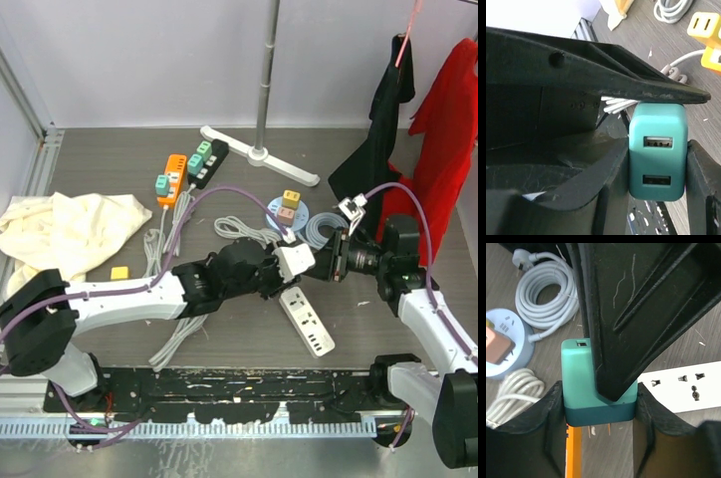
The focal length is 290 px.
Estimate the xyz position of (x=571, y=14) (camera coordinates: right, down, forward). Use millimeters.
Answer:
(-88, -295, 836)

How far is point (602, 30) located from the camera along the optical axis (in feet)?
2.293

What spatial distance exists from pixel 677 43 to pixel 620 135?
18.4 centimetres

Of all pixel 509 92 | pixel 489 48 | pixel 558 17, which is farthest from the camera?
pixel 558 17

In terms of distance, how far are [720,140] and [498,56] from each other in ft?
0.845

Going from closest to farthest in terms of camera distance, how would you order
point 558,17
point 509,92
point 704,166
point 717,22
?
1. point 704,166
2. point 509,92
3. point 717,22
4. point 558,17

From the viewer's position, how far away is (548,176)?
0.145 metres

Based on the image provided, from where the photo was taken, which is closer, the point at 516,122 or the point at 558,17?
the point at 516,122

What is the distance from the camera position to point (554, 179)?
0.145 meters

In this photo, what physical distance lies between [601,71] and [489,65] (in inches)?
1.84

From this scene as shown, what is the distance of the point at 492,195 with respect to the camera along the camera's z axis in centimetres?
3.8

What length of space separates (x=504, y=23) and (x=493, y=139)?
75.5cm

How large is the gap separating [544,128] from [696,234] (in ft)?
0.326

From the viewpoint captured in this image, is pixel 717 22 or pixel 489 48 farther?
pixel 717 22

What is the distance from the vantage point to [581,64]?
0.455 ft

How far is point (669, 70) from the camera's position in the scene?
367 millimetres

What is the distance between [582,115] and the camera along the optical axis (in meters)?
0.178

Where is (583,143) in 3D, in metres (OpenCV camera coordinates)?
(-0.011, 0.015, 0.167)

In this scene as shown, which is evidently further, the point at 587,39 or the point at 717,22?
the point at 587,39

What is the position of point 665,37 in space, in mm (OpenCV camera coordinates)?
(102, -133, 456)

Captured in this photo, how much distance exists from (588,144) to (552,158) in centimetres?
2.3

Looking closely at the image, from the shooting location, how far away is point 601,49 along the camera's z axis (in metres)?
0.175

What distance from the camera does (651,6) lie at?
521mm
